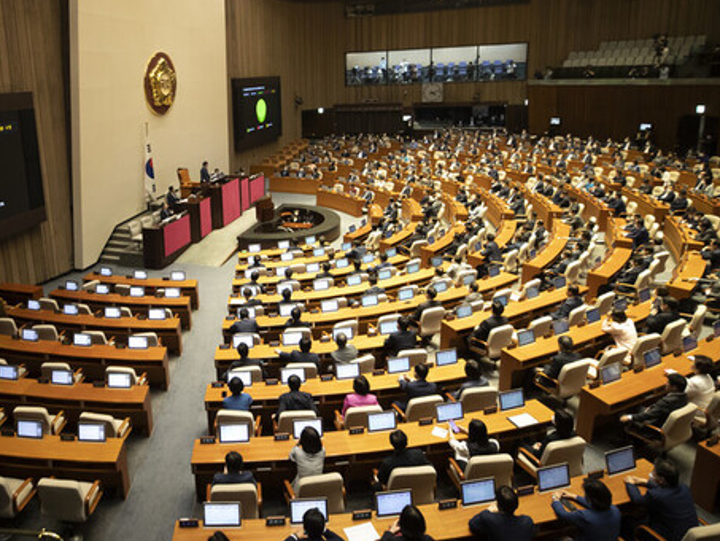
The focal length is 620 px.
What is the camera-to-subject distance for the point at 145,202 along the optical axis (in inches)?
725

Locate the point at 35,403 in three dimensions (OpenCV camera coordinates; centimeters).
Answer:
(-414, 170, 765)

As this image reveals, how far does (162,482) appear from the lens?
7.02 meters

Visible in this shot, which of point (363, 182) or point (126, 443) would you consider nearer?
point (126, 443)

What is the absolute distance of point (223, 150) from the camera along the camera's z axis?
78.3 ft

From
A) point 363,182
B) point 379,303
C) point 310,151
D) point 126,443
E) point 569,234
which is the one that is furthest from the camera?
point 310,151

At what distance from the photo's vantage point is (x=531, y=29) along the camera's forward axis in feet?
109

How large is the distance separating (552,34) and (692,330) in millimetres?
27031

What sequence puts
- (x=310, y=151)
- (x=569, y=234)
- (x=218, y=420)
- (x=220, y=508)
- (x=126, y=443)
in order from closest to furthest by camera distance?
1. (x=220, y=508)
2. (x=218, y=420)
3. (x=126, y=443)
4. (x=569, y=234)
5. (x=310, y=151)

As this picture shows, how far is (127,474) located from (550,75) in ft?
98.2

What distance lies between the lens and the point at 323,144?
33.2 metres

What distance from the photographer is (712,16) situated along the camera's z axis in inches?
1098

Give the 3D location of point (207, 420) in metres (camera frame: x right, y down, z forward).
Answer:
(-2.08, 2.04, 8.36)

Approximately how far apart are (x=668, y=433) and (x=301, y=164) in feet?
73.9

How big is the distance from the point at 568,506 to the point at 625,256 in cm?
871

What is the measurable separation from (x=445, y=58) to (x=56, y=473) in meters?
33.4

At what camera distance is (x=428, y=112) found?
36275 mm

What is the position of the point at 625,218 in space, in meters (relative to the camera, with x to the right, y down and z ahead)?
(6.62, -1.31, 16.39)

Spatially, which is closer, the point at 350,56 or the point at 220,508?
the point at 220,508

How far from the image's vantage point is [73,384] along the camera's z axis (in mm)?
7939

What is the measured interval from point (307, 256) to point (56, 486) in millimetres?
10187

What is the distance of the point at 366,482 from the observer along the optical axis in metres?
6.85

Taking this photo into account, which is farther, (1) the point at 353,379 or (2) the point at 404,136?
(2) the point at 404,136
